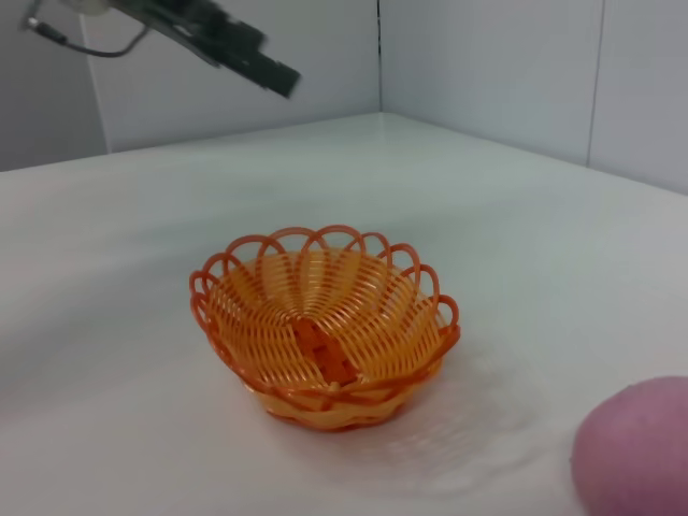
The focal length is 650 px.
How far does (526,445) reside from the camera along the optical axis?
279 millimetres

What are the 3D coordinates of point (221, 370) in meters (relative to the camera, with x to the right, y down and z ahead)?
(-0.069, 0.059, 0.346)

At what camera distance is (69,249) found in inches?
20.49

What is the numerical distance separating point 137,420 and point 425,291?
0.630 feet

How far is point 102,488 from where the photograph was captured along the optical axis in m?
0.269

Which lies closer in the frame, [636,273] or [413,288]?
[413,288]

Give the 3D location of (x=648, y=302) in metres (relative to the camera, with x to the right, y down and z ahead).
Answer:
(0.176, 0.026, 0.388)

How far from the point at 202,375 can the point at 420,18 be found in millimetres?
648

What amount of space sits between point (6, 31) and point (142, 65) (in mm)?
243

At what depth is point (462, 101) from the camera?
806mm

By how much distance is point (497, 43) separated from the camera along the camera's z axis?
0.729 m

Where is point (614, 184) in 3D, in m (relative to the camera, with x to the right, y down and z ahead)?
(0.239, -0.068, 0.595)

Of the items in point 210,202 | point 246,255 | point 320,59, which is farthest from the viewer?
point 320,59

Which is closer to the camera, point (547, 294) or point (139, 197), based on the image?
point (547, 294)

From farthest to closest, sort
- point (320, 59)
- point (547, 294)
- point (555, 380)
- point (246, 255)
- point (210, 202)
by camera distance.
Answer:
point (320, 59), point (210, 202), point (246, 255), point (547, 294), point (555, 380)

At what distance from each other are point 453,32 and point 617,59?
251mm

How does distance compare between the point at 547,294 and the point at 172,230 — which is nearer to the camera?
the point at 547,294

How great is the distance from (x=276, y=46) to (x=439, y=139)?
26.5 centimetres

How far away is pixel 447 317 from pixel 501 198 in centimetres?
22.7

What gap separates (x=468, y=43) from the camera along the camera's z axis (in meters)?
0.773

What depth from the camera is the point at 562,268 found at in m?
0.437

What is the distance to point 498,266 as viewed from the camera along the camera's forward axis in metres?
0.447

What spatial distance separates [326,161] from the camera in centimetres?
72.8
